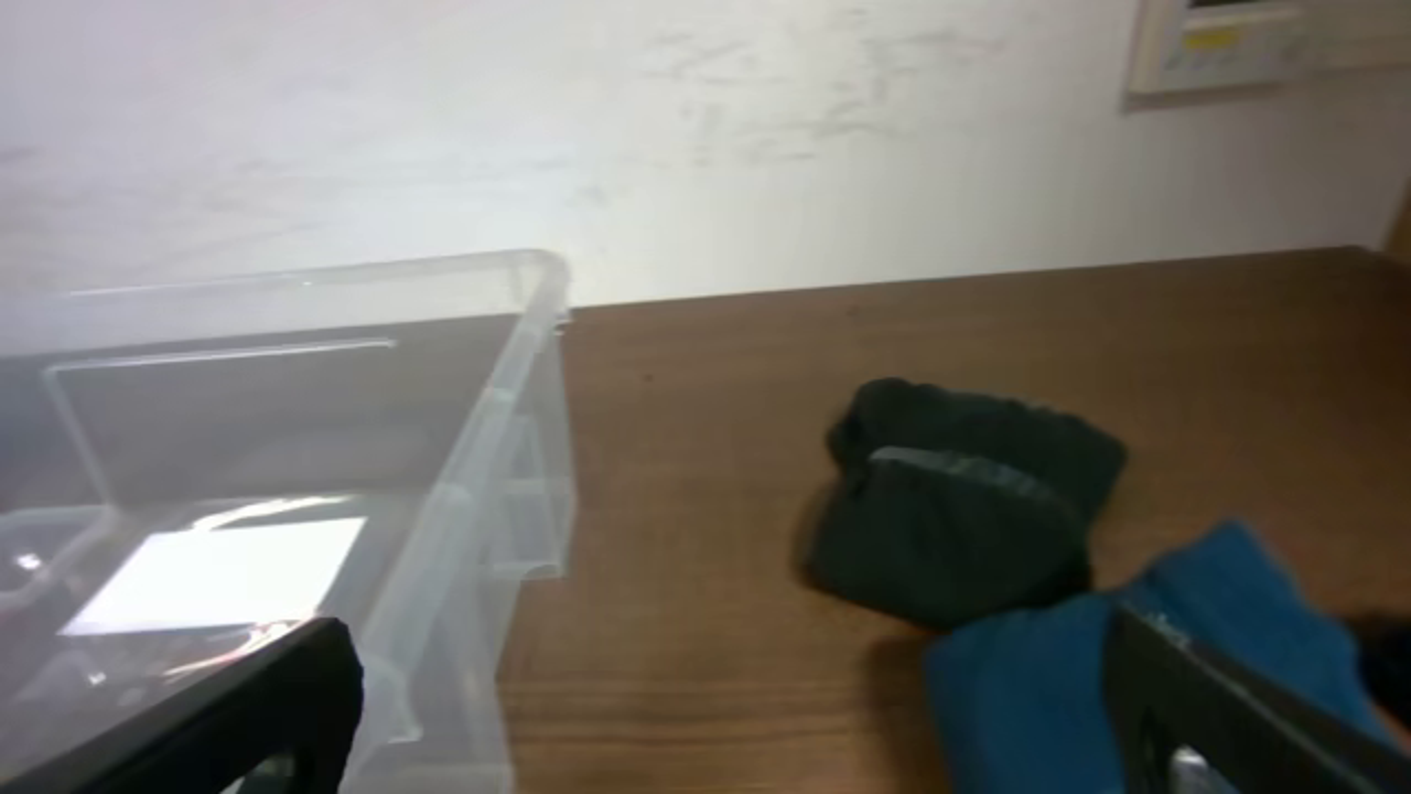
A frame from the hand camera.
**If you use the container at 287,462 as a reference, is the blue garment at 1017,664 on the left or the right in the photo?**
Right

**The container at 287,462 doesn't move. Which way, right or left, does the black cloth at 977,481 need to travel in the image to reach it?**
Left

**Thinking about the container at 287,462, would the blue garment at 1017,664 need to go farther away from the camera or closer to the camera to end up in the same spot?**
Farther

